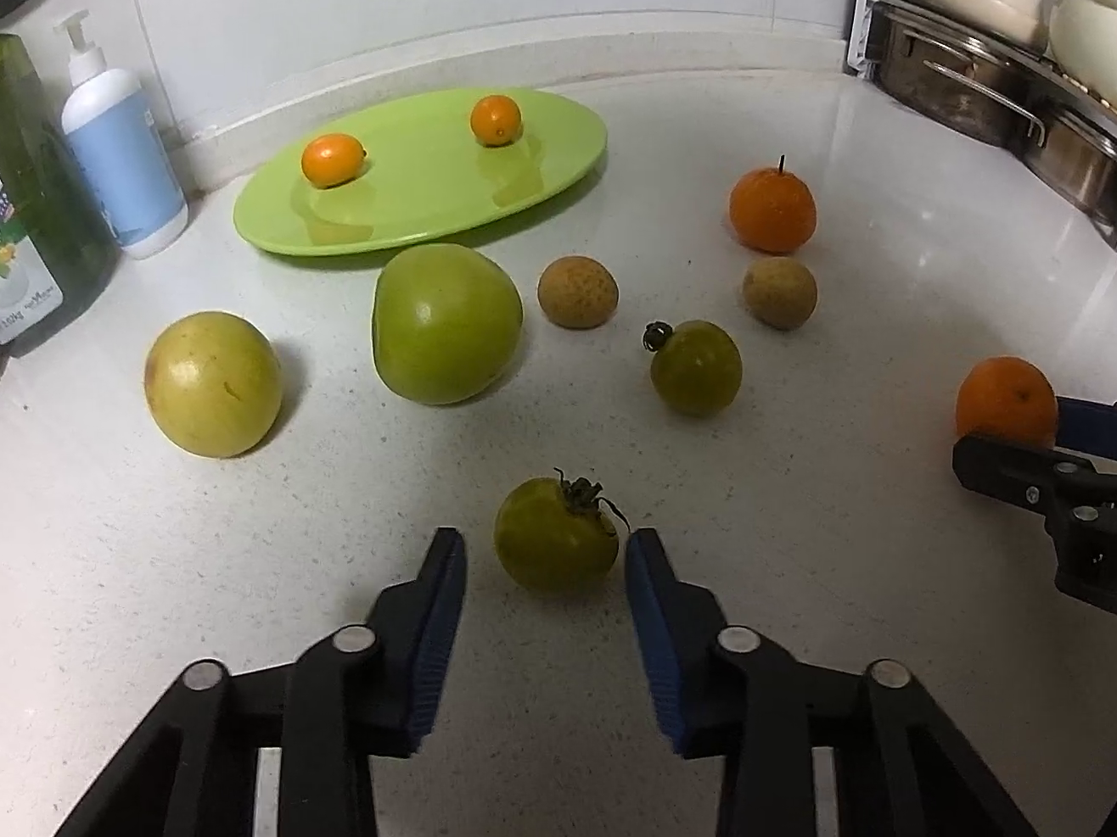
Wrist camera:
Tell me if the big green fruit would slide into a 2 centimeters opening without touching the sides.
1: Yes 2: No

2

please estimate depth for the green plate
1: 24 centimeters 2: 37 centimeters 3: 56 centimeters

1

How distant is the small green tomato at (547, 543) from the green plate at (552, 174)?
1: 19 centimeters 2: 13 centimeters

1

Depth estimate for the big green fruit, please.
1: 14 centimeters 2: 7 centimeters 3: 27 centimeters 4: 4 centimeters

1

Which of the counter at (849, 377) and the small green tomato is the camera farther from?
1: the small green tomato 2: the counter

2

